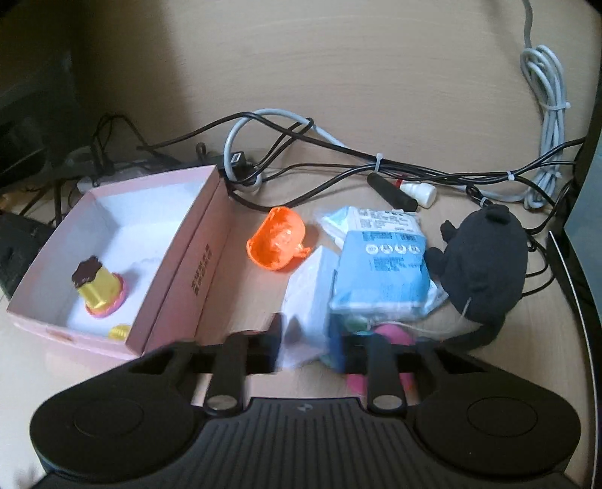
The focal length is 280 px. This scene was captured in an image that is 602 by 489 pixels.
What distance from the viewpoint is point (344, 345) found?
0.093 meters

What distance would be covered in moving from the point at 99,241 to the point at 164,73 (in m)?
0.247

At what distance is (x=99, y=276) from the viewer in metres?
0.207

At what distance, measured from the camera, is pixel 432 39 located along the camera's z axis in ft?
0.647

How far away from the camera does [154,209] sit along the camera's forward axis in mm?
296

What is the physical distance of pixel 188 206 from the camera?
0.292m

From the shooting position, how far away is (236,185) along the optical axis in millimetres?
301

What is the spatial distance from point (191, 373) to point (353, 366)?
52 millimetres

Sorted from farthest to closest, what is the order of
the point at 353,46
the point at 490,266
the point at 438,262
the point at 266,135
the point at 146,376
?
the point at 266,135 > the point at 353,46 > the point at 438,262 > the point at 490,266 > the point at 146,376

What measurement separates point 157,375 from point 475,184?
0.347 metres

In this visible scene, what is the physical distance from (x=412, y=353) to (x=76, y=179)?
0.675 m

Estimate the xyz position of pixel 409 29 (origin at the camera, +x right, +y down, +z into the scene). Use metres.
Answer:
(0.104, -0.225, 0.198)

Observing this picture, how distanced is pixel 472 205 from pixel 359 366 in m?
0.283

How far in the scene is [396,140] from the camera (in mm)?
292

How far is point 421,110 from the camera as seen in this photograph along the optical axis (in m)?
0.257

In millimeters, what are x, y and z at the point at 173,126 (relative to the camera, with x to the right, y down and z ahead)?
(-199, -195, 359)

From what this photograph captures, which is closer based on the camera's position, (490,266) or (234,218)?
(490,266)

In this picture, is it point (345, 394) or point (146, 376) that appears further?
point (345, 394)

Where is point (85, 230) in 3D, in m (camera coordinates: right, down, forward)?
(-0.273, -0.031, 0.270)

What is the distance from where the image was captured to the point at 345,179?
0.336 m

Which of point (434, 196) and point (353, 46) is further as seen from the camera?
point (434, 196)

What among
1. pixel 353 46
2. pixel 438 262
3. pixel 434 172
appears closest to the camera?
pixel 438 262

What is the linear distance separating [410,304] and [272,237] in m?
0.132
